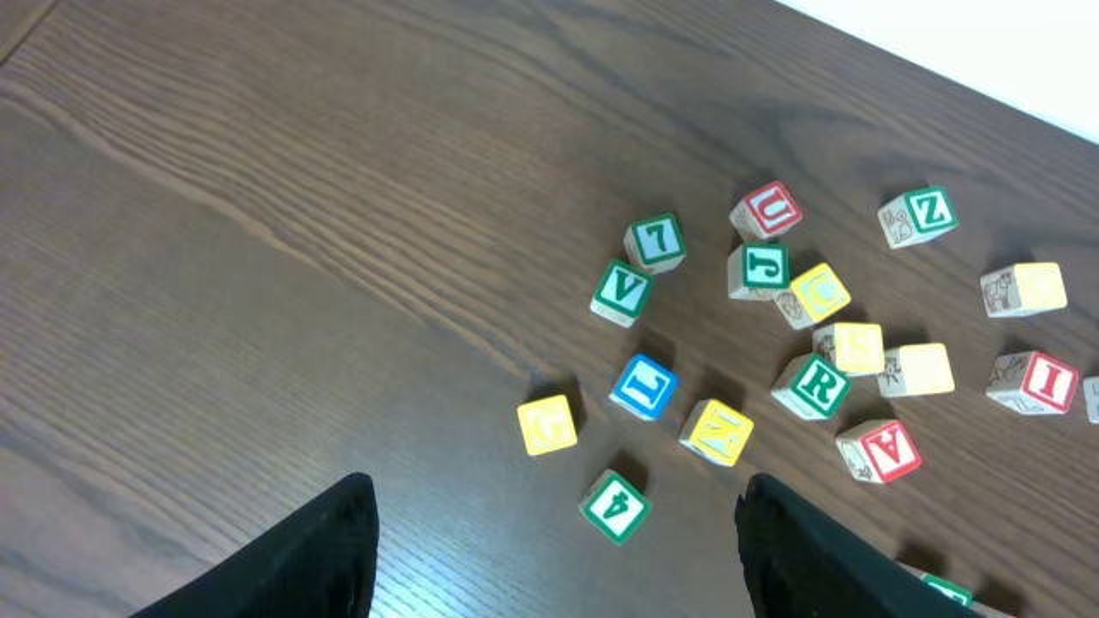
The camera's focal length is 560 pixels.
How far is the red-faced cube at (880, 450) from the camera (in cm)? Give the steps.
Physical size ≈ 3.9 cm
Edge pixels: (849, 466), (909, 436)
Size in pixels = √((909 − 849)² + (466 − 436)²) = 67 px
Depth = focal length × physical size / size in pixels = 560 × 3.9 / 67 = 32.6 cm
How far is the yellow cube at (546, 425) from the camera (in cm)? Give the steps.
Physical size ≈ 3.0 cm
Edge pixels: (522, 431), (572, 419)
Size in pixels = √((572 − 522)² + (431 − 419)²) = 51 px
Depth = focal length × physical size / size in pixels = 560 × 3.0 / 51 = 32.9 cm
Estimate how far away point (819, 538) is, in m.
0.071
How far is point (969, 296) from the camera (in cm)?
38.4
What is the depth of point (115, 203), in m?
0.387
